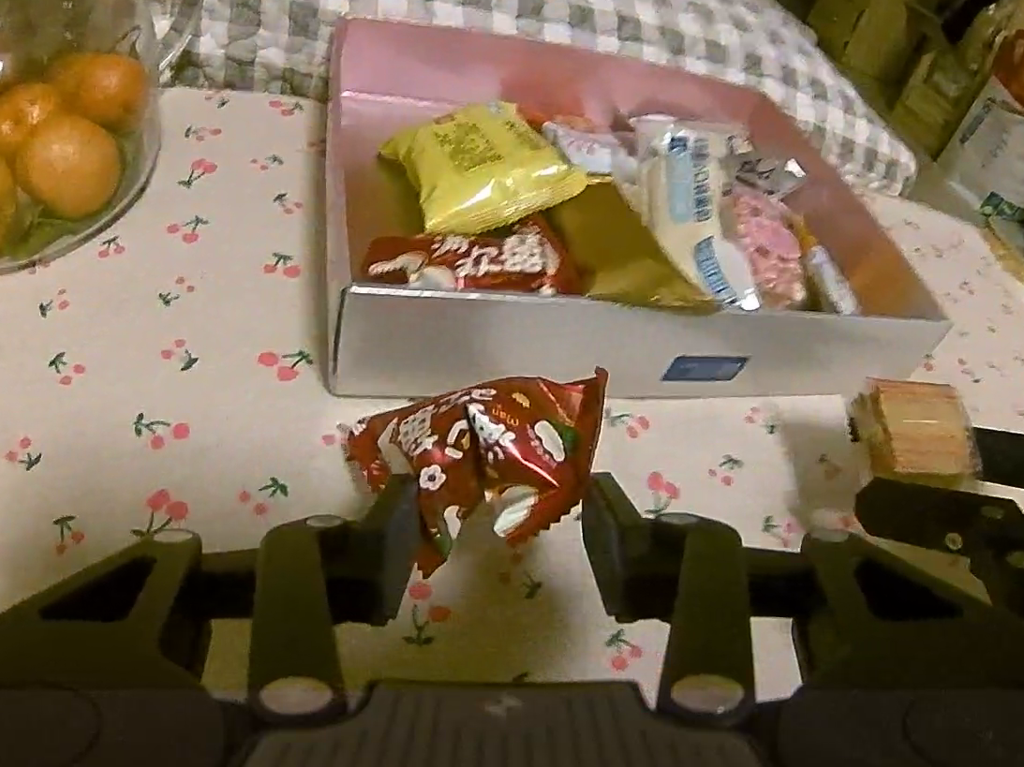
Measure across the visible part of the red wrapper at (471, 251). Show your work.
Actual size ≈ 7.0 cm
Edges: (368, 247), (567, 256)
Size in pixels = √((567 - 368)² + (256 - 247)²) = 199 px
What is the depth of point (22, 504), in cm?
15.6
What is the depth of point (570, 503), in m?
0.151
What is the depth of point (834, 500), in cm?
22.9
